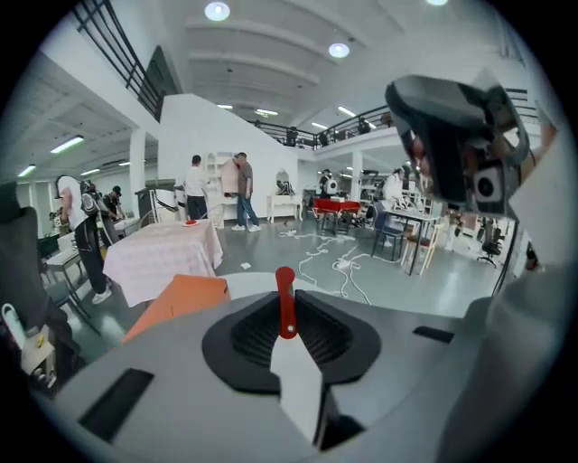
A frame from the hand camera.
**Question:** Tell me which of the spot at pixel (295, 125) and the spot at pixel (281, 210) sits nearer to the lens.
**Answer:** spot at pixel (281, 210)

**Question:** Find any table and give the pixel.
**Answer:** (256, 284)

